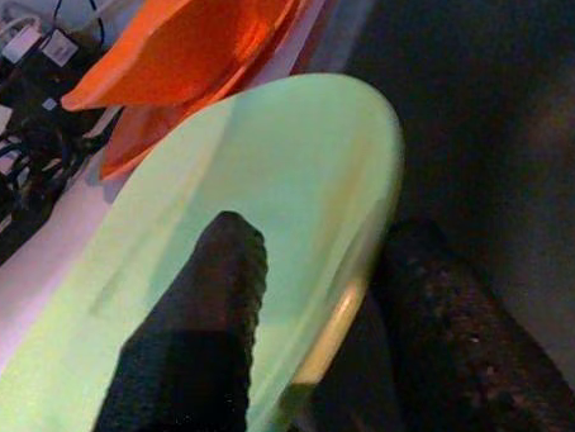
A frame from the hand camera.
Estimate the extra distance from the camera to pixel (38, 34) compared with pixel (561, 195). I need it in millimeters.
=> by 274 millimeters
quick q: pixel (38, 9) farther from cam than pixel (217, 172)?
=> yep
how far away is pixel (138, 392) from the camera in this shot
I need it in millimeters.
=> The depth is 62 millimeters.
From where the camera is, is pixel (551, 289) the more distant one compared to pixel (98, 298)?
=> yep
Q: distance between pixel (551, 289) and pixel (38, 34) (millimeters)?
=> That's roughly 602 millimeters.
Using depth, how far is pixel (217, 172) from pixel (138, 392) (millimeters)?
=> Around 171 millimeters.
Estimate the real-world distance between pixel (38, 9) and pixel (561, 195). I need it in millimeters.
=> About 646 millimeters, straight-line.
